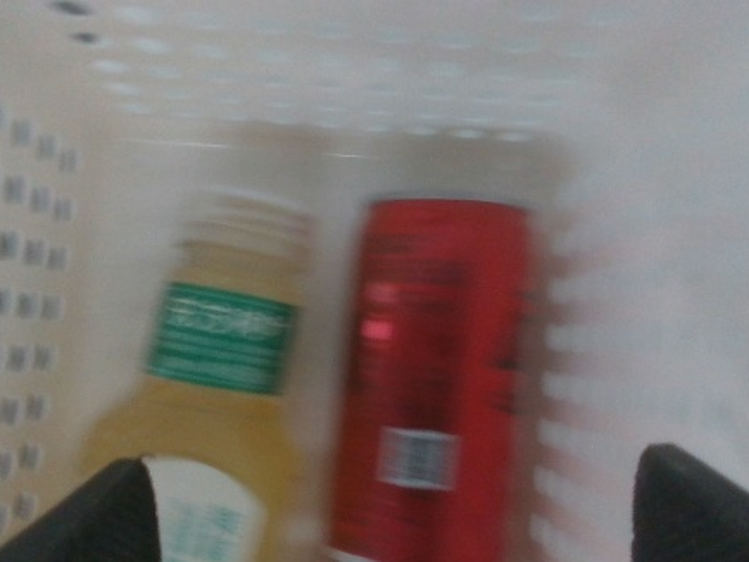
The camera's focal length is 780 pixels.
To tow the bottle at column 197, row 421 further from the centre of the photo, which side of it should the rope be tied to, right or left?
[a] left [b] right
a
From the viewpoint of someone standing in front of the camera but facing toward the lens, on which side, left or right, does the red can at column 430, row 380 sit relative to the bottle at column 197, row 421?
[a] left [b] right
a
